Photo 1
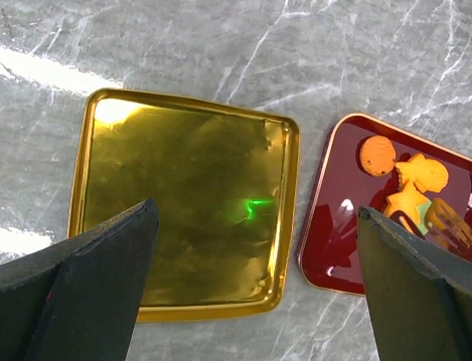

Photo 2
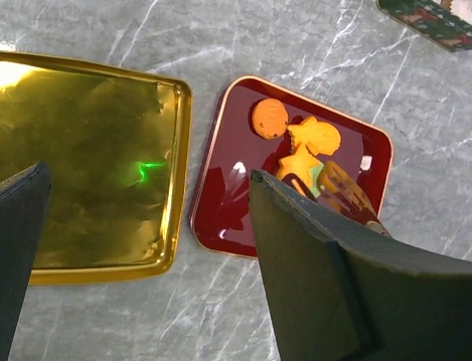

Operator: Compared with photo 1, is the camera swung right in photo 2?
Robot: Yes.
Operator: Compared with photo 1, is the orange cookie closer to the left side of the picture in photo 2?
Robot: Yes.
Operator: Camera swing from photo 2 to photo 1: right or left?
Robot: Left.
